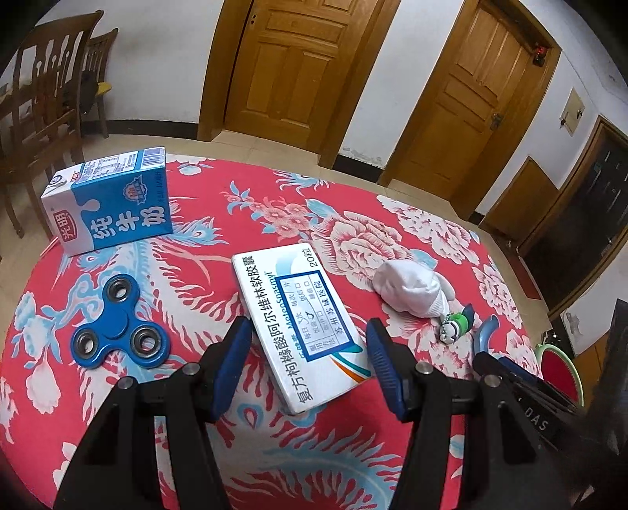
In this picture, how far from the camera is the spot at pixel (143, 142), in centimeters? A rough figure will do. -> Seen from the camera, the spot at pixel (143, 142) lies at a depth of 128 cm.
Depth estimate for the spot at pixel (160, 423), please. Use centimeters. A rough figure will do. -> The spot at pixel (160, 423) appears at a camera distance of 9 cm.
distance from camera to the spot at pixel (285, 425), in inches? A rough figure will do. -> The distance from the camera to the spot at pixel (285, 425) is 4 in.
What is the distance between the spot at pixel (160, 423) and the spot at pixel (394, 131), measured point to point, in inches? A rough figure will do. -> The direct distance between the spot at pixel (160, 423) and the spot at pixel (394, 131) works out to 68 in.
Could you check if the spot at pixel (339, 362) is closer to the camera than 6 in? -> yes
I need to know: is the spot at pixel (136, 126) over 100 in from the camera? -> no
